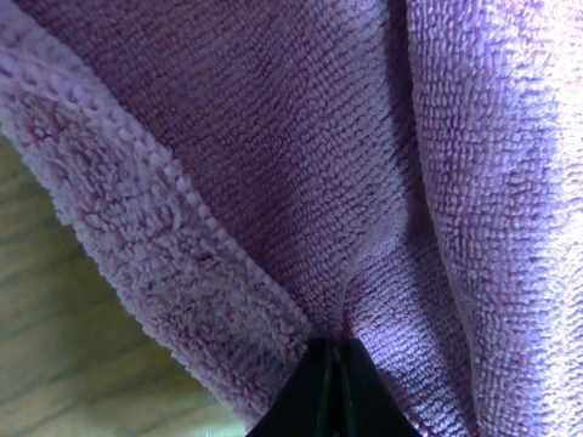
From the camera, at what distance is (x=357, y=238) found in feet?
0.27

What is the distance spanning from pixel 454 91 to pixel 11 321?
0.10 meters

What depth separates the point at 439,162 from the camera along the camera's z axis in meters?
0.08

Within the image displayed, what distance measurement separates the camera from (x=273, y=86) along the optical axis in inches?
3.15

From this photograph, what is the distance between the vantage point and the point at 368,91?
79 mm

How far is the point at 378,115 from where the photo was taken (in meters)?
0.08

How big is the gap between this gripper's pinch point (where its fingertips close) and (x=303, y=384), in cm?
2.7

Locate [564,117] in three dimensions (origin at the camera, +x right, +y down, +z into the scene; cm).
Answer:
(6.0, -2.2, 8.0)

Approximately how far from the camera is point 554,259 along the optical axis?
82 millimetres

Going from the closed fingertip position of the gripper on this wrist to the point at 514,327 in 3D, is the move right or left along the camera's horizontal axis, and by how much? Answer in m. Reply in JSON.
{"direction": "right", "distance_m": 0.040}

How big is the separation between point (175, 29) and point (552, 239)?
0.09 m

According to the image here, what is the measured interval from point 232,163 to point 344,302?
0.126ft

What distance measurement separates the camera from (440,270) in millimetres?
87

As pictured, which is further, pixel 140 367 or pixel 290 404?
pixel 140 367

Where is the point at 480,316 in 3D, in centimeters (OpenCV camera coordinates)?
(4.2, 2.2, 8.3)

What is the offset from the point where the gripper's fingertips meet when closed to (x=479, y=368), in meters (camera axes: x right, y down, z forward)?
(0.034, 0.001, -0.008)

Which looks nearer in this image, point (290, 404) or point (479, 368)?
point (290, 404)

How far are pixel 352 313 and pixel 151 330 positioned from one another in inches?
1.66

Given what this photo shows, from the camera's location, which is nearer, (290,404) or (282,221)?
(290,404)

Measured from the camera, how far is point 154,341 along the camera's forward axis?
8.8 centimetres

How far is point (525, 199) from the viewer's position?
0.257ft

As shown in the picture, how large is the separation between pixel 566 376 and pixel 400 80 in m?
0.08

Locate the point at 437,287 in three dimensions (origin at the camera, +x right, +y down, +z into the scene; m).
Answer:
(0.033, 0.016, 0.087)

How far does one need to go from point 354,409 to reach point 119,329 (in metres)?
0.05
